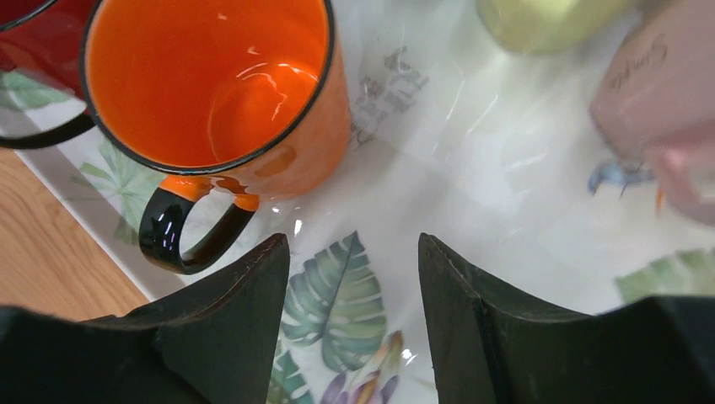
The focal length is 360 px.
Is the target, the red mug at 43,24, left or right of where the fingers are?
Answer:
left
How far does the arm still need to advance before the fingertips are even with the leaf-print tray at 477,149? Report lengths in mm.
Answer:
64
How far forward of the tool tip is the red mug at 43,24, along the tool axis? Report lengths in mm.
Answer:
50
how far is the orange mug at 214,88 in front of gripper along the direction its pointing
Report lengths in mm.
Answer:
80
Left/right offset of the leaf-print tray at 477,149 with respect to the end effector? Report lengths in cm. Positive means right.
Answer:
7.2
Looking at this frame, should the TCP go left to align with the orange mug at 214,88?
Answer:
Yes.
